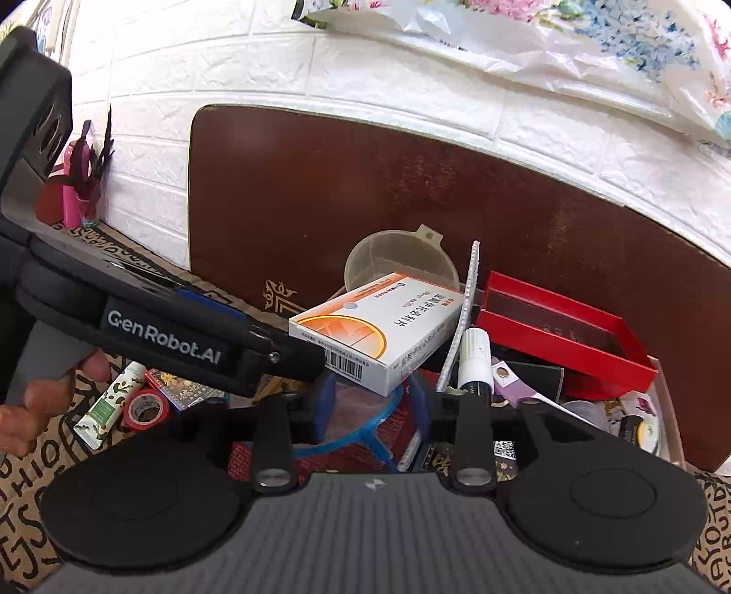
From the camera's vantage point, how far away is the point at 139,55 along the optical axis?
0.369m

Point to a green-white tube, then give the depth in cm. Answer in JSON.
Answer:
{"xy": [109, 402], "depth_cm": 24.2}

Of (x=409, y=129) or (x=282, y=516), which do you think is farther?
(x=409, y=129)

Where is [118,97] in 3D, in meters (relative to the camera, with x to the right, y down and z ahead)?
(-0.485, -0.376, 0.424)

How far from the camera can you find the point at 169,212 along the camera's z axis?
18.53 inches

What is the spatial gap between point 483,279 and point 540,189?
9.9 cm

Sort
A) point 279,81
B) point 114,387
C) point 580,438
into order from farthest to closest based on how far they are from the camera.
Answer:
point 279,81, point 114,387, point 580,438

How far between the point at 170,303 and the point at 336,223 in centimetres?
27.7

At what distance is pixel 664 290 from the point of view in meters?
0.234

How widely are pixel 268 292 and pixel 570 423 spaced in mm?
405

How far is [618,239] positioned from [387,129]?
0.232 meters

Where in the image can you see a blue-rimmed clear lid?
(365, 421)

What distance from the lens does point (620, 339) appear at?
235mm

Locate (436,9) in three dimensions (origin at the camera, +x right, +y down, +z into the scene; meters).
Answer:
(0.054, -0.253, 0.218)

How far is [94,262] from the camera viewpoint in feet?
0.223

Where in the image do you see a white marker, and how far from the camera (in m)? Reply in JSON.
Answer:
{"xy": [475, 361], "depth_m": 0.169}

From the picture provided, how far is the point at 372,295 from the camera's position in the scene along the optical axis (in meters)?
0.223

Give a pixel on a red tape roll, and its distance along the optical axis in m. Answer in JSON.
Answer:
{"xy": [146, 407], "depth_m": 0.246}

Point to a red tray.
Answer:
(562, 329)

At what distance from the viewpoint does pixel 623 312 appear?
0.855 ft

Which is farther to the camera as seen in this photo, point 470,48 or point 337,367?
point 470,48

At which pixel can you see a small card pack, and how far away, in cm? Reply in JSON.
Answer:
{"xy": [178, 389], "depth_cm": 27.3}

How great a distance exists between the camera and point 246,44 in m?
0.312
